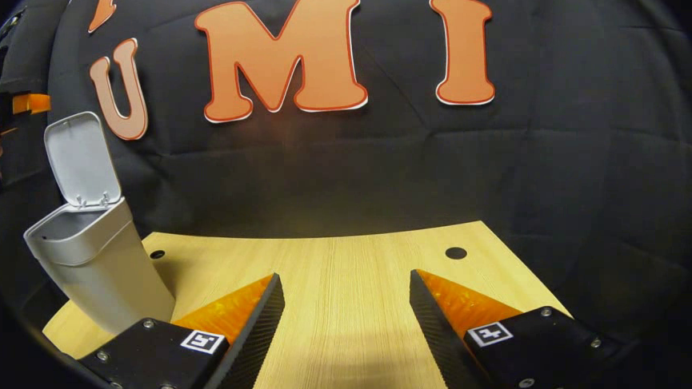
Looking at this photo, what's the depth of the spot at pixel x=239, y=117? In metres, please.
0.507 m

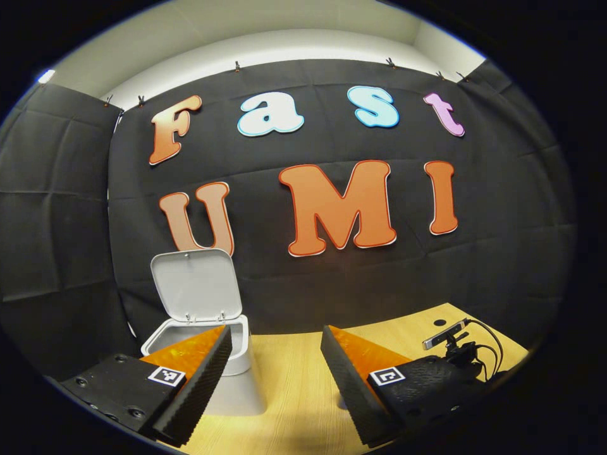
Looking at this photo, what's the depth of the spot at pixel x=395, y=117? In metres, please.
0.647 m

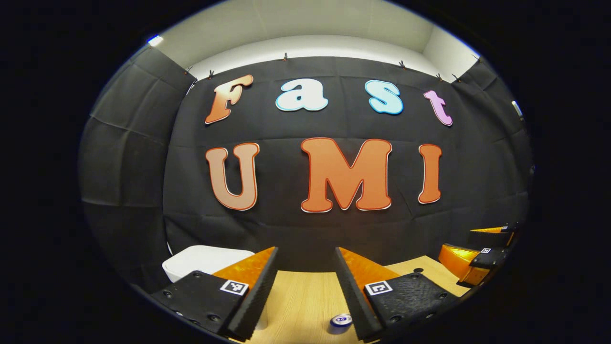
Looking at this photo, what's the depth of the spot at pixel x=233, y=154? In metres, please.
0.699 m

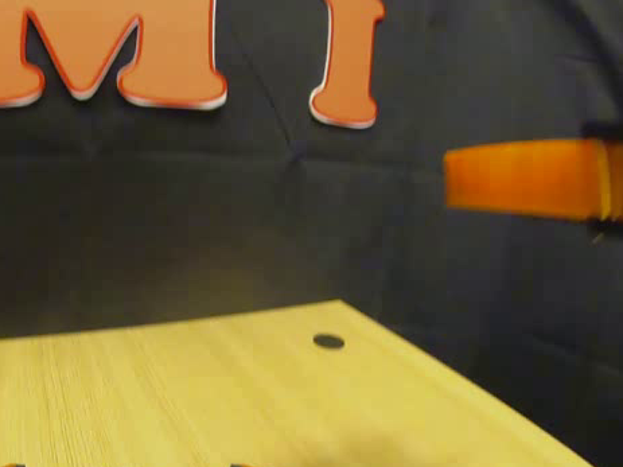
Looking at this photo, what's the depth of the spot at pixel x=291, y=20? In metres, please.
0.593 m

